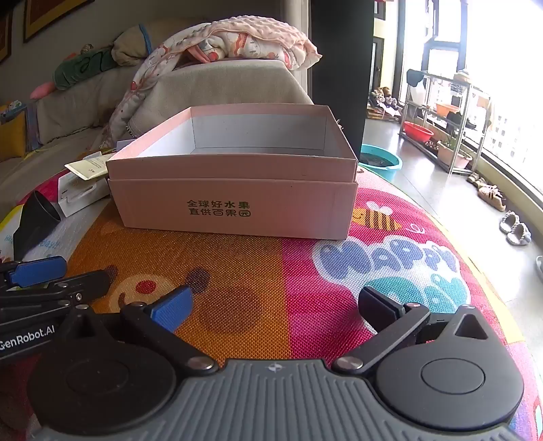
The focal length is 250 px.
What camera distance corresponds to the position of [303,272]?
0.170 m

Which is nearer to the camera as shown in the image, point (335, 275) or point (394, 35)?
point (335, 275)

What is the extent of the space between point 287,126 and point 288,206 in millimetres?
194

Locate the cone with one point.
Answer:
[34,221]

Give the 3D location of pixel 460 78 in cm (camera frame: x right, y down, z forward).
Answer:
(138.3, -112.8, 125.1)

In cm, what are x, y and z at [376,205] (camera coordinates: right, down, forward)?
(9.9, -2.3, 23.4)

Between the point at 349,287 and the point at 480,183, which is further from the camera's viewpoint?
the point at 480,183

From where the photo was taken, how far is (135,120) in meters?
0.396

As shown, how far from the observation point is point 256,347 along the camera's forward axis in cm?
12.7

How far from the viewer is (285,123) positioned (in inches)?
12.84

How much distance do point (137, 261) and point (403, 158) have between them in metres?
2.069

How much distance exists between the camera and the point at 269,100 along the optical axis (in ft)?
1.333

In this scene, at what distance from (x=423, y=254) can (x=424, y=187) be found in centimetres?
154.7

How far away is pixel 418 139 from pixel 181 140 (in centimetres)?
246.7

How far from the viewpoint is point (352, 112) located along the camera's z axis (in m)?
0.929

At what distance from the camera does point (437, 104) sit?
1.657m

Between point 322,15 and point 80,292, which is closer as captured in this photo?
point 80,292

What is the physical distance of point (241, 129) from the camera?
0.332 m
